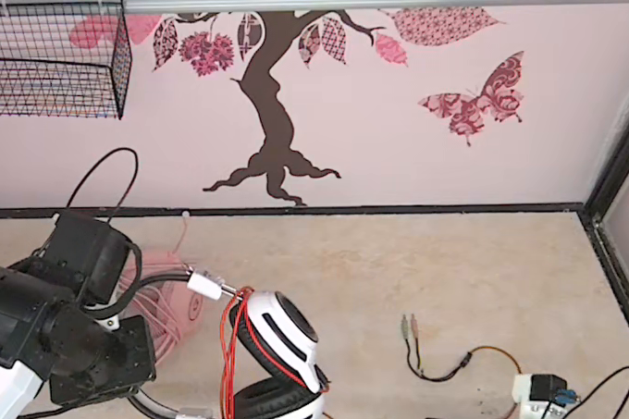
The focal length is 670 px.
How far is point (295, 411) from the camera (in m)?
0.65
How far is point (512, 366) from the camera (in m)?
1.03
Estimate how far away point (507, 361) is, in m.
1.03
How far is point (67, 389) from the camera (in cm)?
63.1
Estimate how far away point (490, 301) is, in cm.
111.9
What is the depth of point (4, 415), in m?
0.46
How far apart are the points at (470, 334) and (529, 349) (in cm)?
9.0
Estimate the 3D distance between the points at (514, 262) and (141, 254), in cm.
80.3
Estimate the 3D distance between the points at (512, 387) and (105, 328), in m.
0.44
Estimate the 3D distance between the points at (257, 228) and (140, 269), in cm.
64.3
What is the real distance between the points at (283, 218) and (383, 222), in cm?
18.1
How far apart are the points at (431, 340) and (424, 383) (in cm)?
7.9
